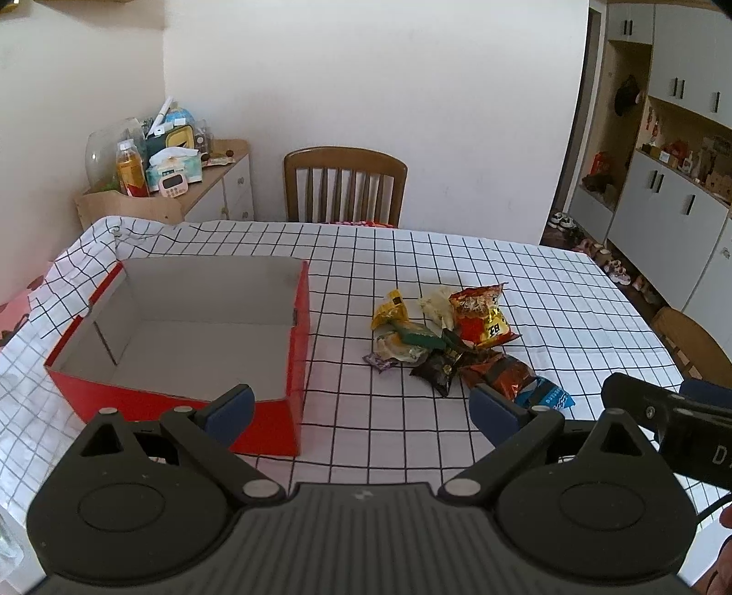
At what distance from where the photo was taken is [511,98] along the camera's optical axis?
41.35 inches

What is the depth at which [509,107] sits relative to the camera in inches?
42.30

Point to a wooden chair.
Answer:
(346, 182)

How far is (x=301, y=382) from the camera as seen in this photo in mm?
356

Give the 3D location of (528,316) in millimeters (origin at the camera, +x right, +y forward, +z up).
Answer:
(270, 526, -31)

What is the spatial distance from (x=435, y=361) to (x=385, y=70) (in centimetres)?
106.0

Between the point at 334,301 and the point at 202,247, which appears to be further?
the point at 202,247

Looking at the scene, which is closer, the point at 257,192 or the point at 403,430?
the point at 403,430

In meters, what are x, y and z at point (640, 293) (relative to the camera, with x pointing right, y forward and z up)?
(2.055, 1.961, 0.045)

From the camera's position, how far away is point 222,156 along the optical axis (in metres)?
1.04

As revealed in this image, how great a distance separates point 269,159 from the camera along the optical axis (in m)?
1.20

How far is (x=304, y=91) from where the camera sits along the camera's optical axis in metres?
1.05

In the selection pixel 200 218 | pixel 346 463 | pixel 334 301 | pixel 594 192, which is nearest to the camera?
pixel 346 463

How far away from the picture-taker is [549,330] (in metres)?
0.50

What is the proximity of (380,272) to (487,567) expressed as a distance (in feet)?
1.85

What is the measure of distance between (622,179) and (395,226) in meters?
2.34

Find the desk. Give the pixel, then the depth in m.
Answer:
(572, 293), 0.592 m

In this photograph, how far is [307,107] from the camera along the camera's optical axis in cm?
108.5

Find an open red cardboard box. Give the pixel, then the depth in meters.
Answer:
(292, 366), 0.291 meters

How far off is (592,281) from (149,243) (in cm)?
95.3
